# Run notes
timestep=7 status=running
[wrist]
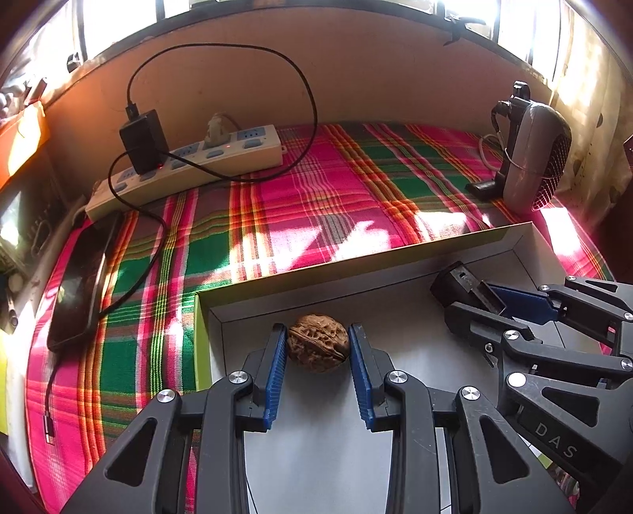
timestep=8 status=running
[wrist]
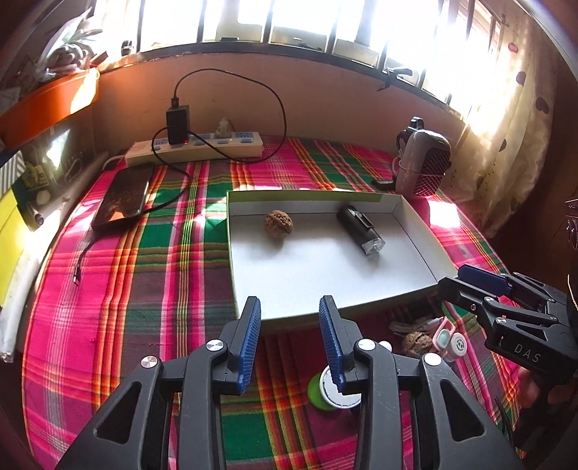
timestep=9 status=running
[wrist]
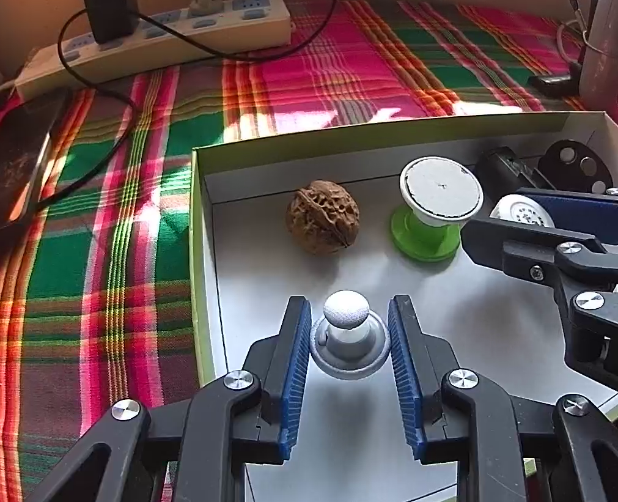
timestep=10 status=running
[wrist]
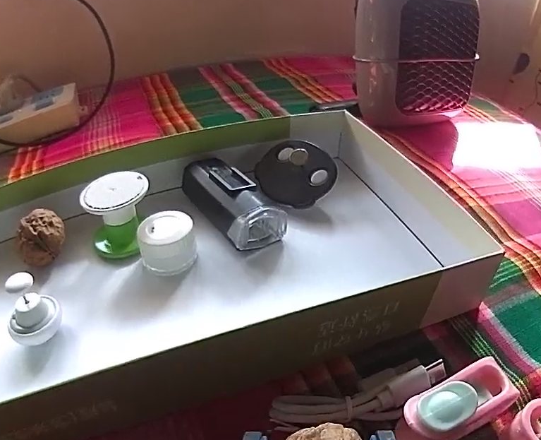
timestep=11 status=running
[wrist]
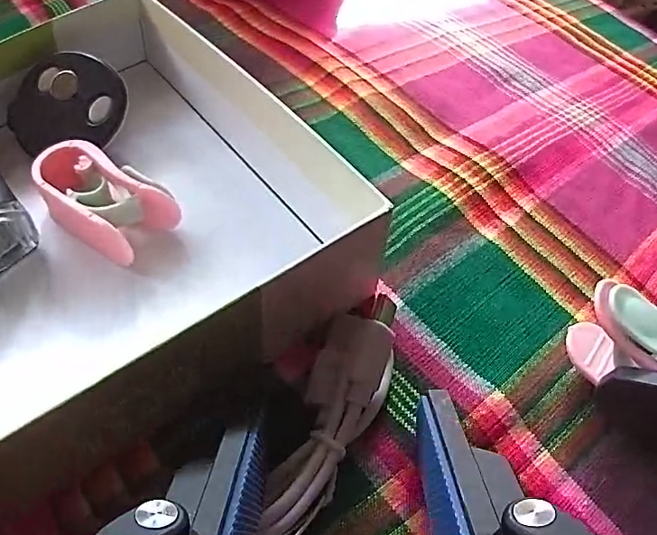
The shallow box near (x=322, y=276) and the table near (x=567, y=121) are 5.5 inches apart.
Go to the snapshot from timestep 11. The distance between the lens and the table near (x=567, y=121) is 8.0 inches.
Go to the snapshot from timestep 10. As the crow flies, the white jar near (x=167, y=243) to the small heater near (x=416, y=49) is 9.1 inches.
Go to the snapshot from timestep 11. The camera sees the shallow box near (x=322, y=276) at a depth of 4.9 inches.
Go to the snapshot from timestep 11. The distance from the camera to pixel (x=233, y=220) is 6.4 inches.
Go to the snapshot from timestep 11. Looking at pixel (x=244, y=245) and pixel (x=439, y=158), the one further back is pixel (x=439, y=158).
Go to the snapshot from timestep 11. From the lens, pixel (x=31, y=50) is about 6.8 inches away.
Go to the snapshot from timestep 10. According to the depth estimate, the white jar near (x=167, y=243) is 7.4 inches from the camera.
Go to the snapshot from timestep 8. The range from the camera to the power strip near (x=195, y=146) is 12.9 inches.
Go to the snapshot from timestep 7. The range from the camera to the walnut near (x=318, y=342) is 4.0 inches.
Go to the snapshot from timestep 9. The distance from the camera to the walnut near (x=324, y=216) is 5.6 inches.
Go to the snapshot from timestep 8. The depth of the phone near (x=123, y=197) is 9.2 inches.
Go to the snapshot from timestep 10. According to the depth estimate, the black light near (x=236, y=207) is 8.1 inches from the camera.
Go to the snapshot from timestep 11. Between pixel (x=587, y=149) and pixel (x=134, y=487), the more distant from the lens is pixel (x=587, y=149).
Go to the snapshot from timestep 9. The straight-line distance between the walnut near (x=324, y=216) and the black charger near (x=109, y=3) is 10.4 inches.
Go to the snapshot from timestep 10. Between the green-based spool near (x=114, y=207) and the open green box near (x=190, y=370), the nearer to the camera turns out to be the open green box.
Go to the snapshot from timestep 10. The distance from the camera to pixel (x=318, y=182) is 9.2 inches.
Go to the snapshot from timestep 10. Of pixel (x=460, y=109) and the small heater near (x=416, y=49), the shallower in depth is the small heater near (x=416, y=49).
